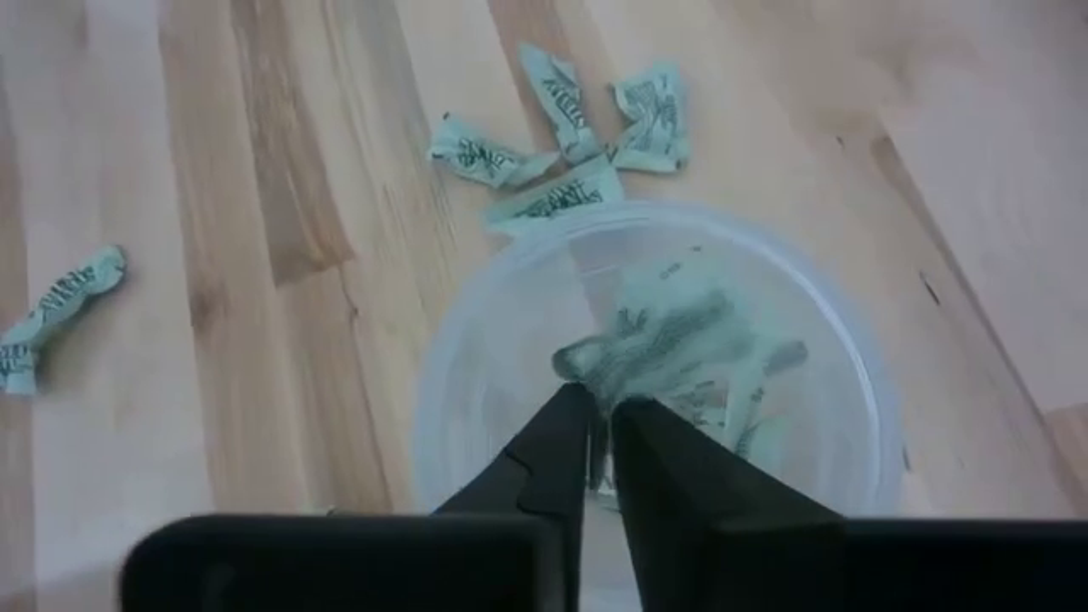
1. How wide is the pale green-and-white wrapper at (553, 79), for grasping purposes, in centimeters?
1.8 centimeters
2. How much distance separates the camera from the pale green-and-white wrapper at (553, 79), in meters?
0.233 meters
